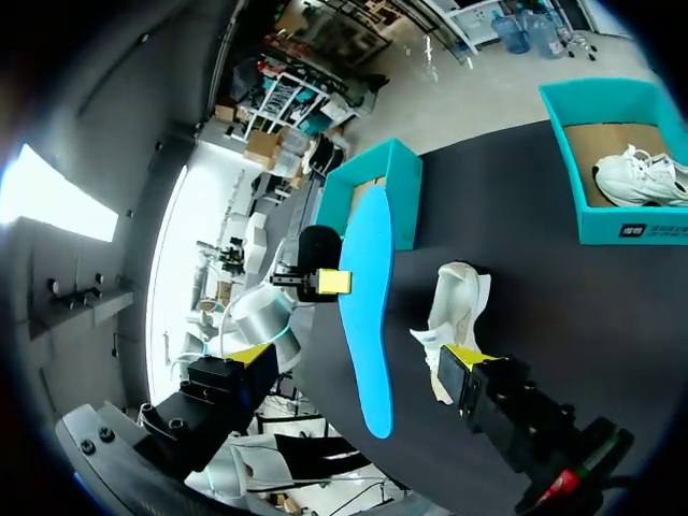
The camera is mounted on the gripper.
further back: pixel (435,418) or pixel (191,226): pixel (191,226)
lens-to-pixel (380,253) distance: 18.9 centimeters
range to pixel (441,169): 58.3 centimeters
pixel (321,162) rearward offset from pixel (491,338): 117.6 centimeters
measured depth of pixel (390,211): 18.8 centimeters
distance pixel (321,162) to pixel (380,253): 158.7 centimeters
